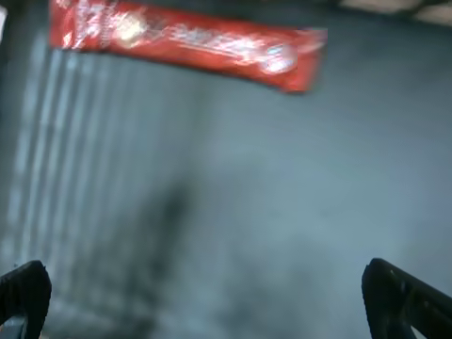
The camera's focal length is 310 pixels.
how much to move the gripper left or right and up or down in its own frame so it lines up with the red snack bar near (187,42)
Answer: 11 millimeters left, then 61 millimeters up
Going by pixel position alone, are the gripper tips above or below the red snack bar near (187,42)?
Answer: below
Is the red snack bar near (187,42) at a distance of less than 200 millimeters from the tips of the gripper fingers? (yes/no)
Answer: yes
